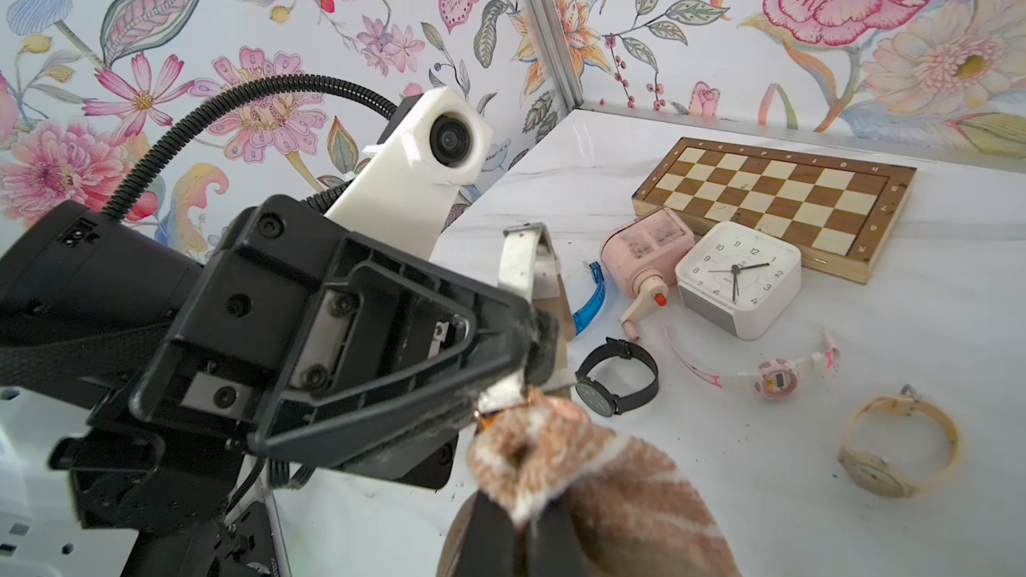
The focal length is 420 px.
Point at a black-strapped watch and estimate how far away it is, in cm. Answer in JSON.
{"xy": [610, 404], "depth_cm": 36.8}
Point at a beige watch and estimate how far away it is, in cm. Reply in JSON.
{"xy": [879, 477], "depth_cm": 27.1}
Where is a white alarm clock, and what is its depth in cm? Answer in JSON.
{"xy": [738, 272], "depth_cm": 38.8}
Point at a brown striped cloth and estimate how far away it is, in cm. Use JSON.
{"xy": [638, 508], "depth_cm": 8.2}
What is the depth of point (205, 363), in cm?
11.6
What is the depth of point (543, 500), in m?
0.074
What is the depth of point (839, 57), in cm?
47.6
